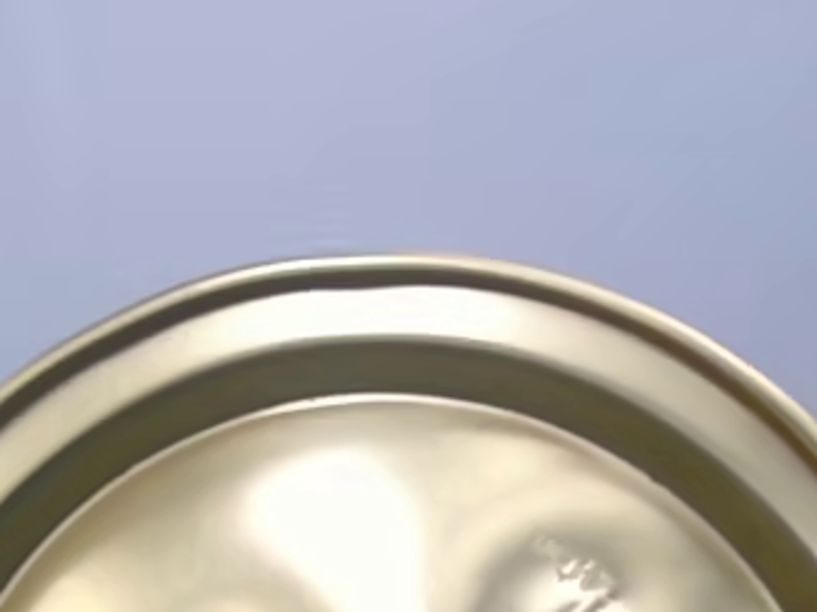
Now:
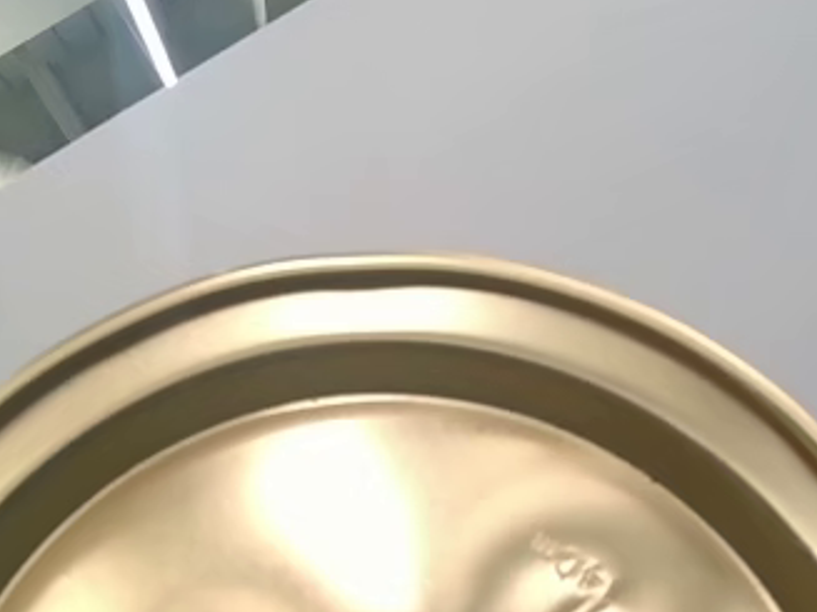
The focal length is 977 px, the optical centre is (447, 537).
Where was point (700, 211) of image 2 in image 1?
[636, 65]
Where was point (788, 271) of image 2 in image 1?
[731, 135]
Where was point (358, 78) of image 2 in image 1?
out of view
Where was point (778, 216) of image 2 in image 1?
[720, 73]
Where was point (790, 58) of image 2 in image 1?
out of view
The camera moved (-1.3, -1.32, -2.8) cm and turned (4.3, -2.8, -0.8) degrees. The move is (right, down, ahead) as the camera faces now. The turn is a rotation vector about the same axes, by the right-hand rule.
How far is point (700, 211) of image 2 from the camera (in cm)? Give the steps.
Match in image 1: (636, 65)
Lens distortion: small
Corrected for the turn = (636, 65) rotated by (-4.3, 2.8, 0.8) degrees = (685, 151)
Parallax in y = 151 - 211 = -60 px
Pixels from centre = 151 - 537 = -386 px
Depth = (focal length * move down - pixels from centre * move ahead) / parallax = (977 * (-1.32) - (-386) * (-2.8)) / (-60) = (-1289.64 - 1080.8) / (-60) = -2370.44 / (-60) = 39.5 cm
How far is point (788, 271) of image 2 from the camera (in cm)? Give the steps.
Match in image 1: (731, 135)
Lens distortion: small
Corrected for the turn = (731, 135) rotated by (-4.3, 2.8, 0.8) degrees = (780, 217)
Parallax in y = 217 - 271 = -54 px
Pixels from centre = 217 - 537 = -320 px
Depth = (focal length * move down - pixels from centre * move ahead) / parallax = (977 * (-1.32) - (-320) * (-2.8)) / (-54) = (-1289.64 - 896) / (-54) = -2185.64 / (-54) = 40.5 cm
